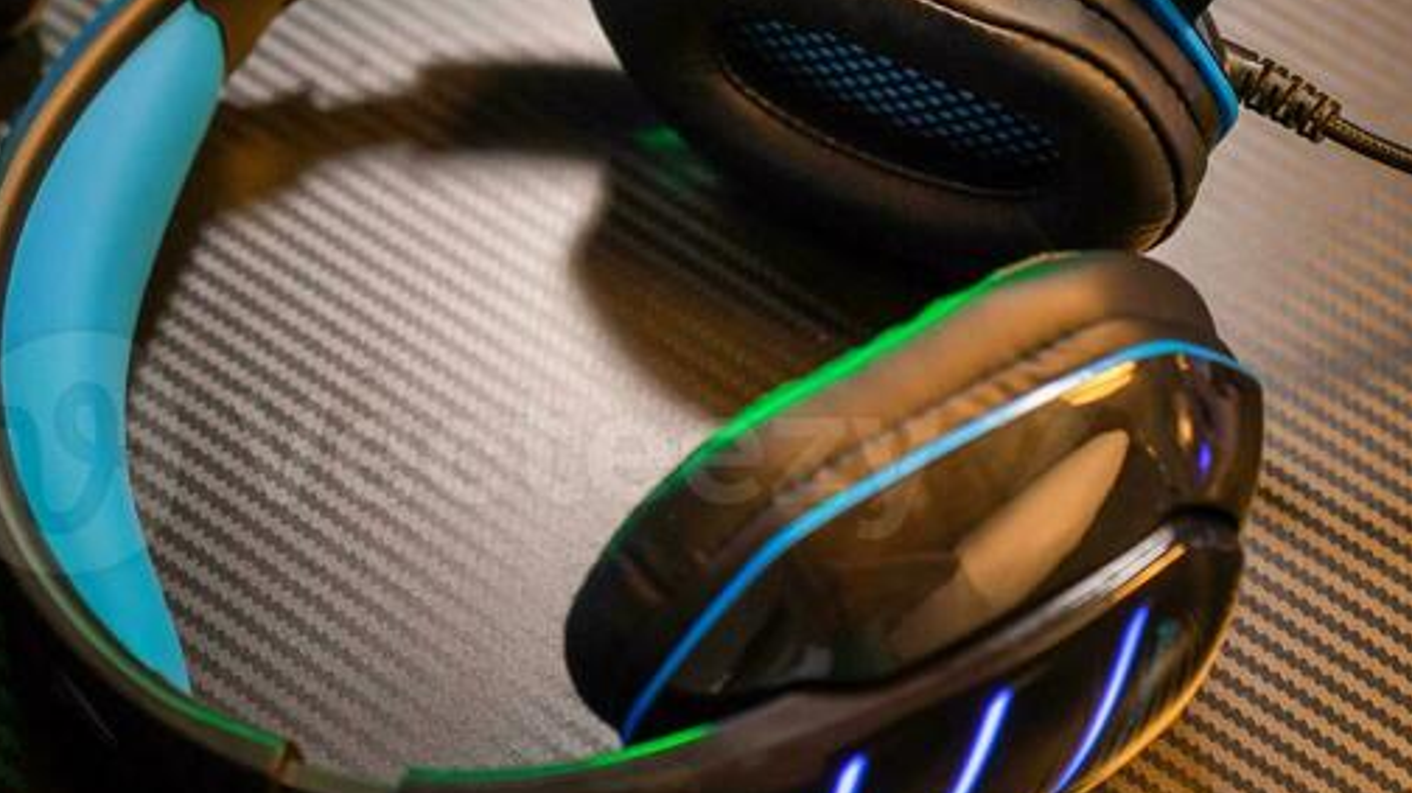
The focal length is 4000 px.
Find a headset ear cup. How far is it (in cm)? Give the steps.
Pixel: (858, 444)
Endpoints: (567, 662), (1200, 298)
Size in pixels = √((1200 - 567)² + (662 - 298)²) = 730 px
Real size ≈ 10.1 cm
Depth = focal length · real size / size in pixels = 4000 · 10.1 / 730 = 55.3 cm
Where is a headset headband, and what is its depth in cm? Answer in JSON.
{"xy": [105, 264], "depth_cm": 62.2}
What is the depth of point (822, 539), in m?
0.54
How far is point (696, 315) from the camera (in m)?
0.65
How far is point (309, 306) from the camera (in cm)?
64.8
